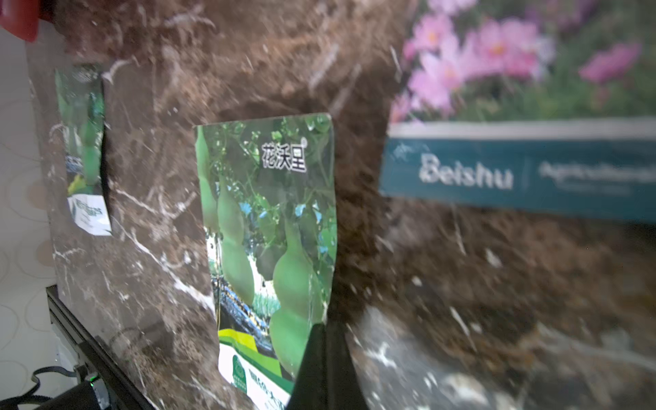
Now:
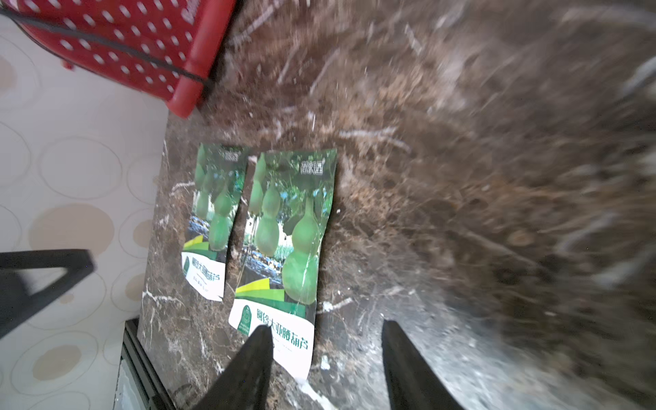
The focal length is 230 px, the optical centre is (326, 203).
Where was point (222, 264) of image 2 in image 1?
[101, 197]
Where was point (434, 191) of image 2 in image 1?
[234, 63]
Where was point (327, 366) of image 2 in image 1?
[189, 259]
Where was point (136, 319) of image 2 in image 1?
[55, 284]
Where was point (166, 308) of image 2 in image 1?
[74, 261]
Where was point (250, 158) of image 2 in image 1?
[104, 76]
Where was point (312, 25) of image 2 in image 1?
out of view
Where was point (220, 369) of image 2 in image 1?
[123, 297]
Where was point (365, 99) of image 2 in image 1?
out of view
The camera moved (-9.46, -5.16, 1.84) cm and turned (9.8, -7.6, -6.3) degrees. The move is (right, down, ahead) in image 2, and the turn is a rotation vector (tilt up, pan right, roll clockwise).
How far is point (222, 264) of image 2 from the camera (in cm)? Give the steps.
Match in image 1: (101, 197)
Lens distortion: small
With the camera's turn undone = (101, 197) rotated by (-9.8, 7.6, 6.3) degrees = (154, 214)
Parallax in x = 154 − 222 = -68 px
Pixels from centre = 154 − 326 = -172 px
Depth = (focal length × move right − pixels from centre × move ahead) / parallax = (230 × (-9.46) − (-172) × 1.84) / (-68) = (-2175.8 − (-316.48)) / (-68) = -1859.32 / (-68) = 27.3 cm
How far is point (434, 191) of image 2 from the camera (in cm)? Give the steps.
Match in image 1: (234, 63)
Lens distortion: small, but non-square pixels can throw off triangulation
Depth by eye ≈ 13.9 cm
